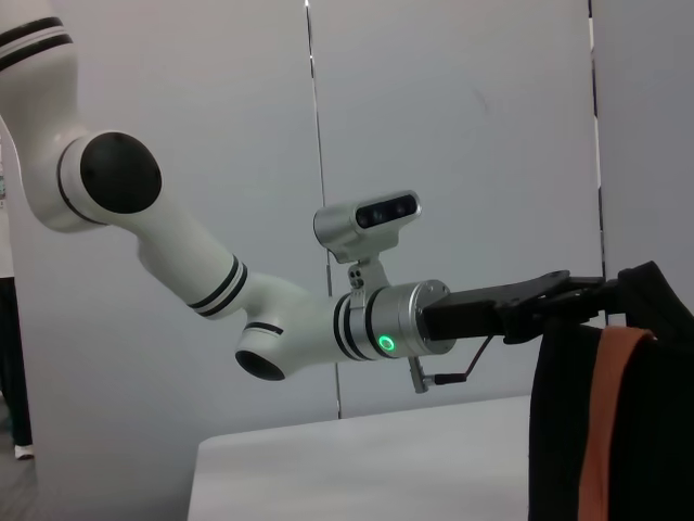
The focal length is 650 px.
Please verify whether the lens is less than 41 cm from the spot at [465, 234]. No
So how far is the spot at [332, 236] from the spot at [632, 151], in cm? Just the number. 53.8
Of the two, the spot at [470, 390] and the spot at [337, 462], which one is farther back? spot at [470, 390]
